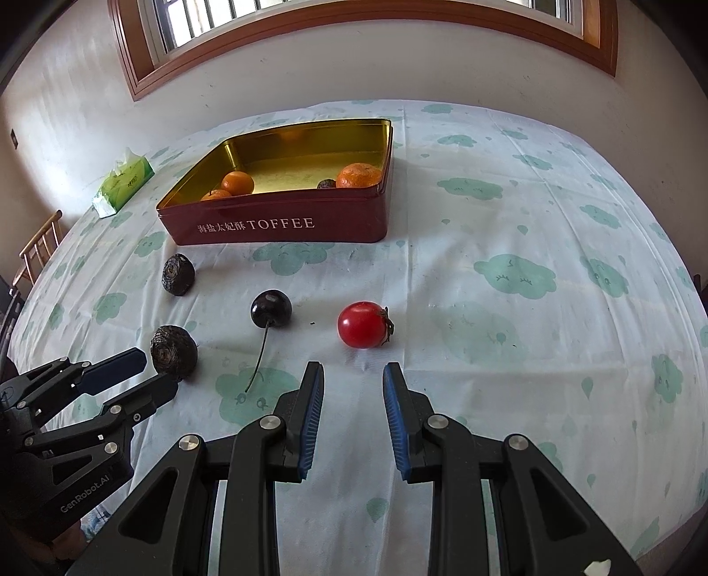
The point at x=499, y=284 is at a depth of 18.1 cm.
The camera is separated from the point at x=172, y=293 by 20.3 cm.
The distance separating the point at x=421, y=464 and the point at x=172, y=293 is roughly 23.2 cm.
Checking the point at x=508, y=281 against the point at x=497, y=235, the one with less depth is the point at x=508, y=281.
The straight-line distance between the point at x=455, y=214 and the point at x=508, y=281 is 8.4 cm.
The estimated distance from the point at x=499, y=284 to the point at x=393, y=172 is 18.0 cm.
